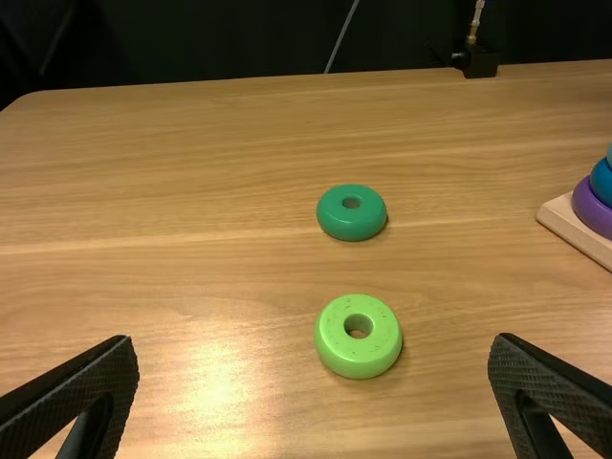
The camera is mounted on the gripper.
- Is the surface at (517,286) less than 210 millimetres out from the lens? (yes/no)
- No.
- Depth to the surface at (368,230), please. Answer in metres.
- 0.296 metres.
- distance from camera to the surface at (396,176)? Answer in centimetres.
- 36.8 centimetres.
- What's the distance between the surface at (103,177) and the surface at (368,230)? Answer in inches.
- 11.1 inches.
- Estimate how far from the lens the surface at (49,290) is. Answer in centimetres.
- 27.6 centimetres.
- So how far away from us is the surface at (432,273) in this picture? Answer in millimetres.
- 275 millimetres.
